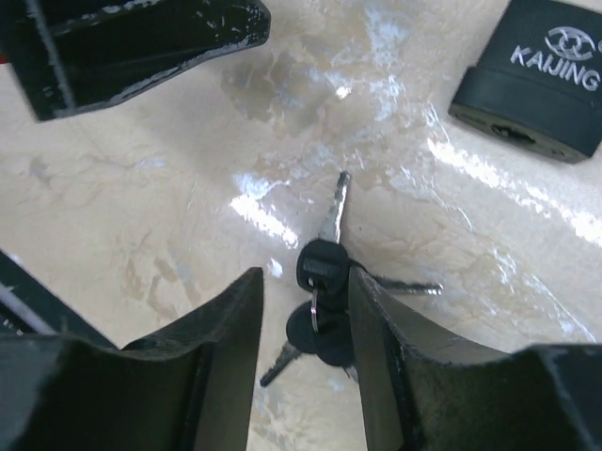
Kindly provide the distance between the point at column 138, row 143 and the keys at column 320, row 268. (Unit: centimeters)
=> That's roughly 13.7 centimeters.
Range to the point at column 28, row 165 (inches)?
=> About 10.0 inches.
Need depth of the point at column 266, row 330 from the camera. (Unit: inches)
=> About 8.2 inches from the camera.
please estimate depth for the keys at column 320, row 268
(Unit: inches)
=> Depth: 7.4 inches.
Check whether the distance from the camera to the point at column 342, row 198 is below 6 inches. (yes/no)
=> No.
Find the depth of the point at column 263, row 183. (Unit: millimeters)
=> Its depth is about 203 millimeters.
